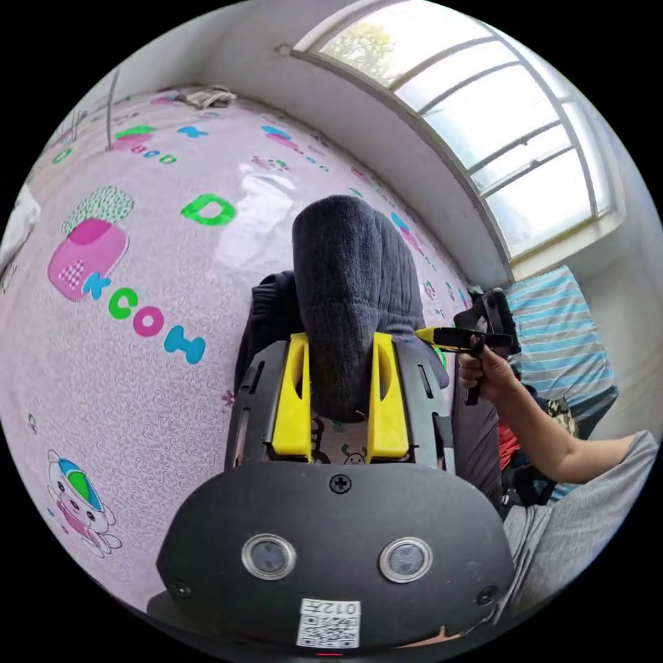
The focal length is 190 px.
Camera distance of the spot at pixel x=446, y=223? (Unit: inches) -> Somewhere near 46.3 inches.
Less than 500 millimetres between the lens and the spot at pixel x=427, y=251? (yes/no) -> no
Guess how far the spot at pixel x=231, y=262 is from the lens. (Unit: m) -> Maybe 0.253 metres.
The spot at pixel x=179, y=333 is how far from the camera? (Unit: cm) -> 18.2 centimetres.
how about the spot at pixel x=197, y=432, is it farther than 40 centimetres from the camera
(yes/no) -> no
